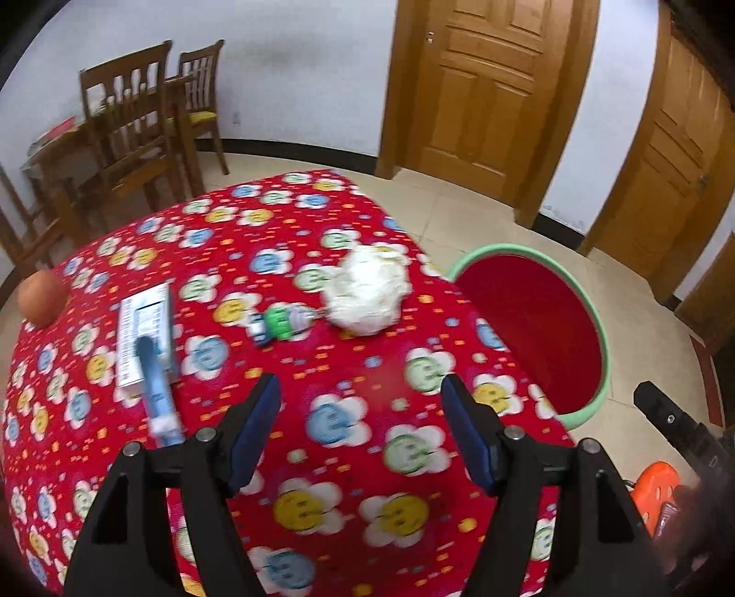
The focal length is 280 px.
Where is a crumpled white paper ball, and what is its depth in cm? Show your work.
Pixel: (370, 289)
Endpoints: (366, 245), (366, 335)
Size in the image = 335 - 245 = 90 px
True size: about 6.4 cm
Depth = focal length * true size / size in the image = 280 * 6.4 / 90 = 19.9 cm
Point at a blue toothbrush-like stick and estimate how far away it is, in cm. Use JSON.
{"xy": [156, 390], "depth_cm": 13.9}
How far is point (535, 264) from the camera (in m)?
0.338
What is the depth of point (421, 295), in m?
0.237
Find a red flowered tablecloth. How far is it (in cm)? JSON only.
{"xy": [348, 390], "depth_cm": 17.9}
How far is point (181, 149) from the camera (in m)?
1.022
